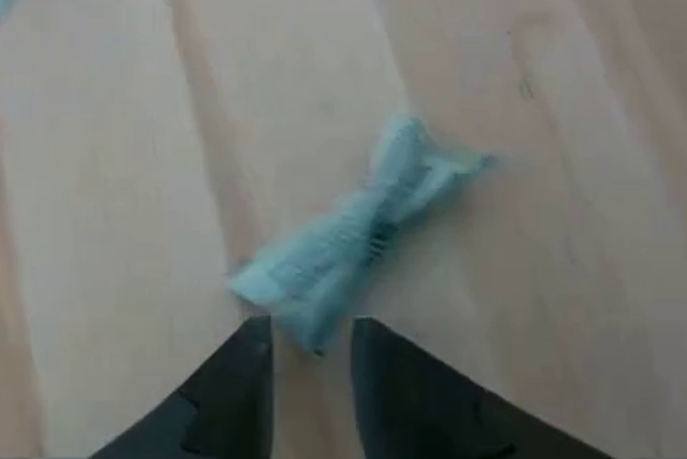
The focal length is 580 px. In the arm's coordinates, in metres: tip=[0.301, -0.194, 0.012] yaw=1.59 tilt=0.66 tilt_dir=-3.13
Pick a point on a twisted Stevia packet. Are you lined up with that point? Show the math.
Twisted Stevia packet: pixel (360, 233)
Where the gripper would land if lowered straight down: (313, 344)
Gap right in the image ≈ 0.010 m
Gap up in the image ≈ 0.022 m
Image right, in the arm's axes = (cos(yaw), sin(yaw)) = (cos(1.59), sin(1.59)) = (-0.019, 1.000)
Image up, in the arm's axes = (-sin(yaw), cos(yaw)) = (-1.000, -0.019)
Move = gap right · image right + gap up · image up = 0.010 · (-0.019, 1.000) + 0.022 · (-1.000, -0.019) = (-0.022, 0.010) m
Target = tip + move = (0.301, -0.194) + (-0.022, 0.010) = (0.279, -0.184) m
Length of the move = √((-0.022)² + 0.010²) = 0.024 m
Lined up (within 0.02 m)? 0.024 ≥ 0.02, so no
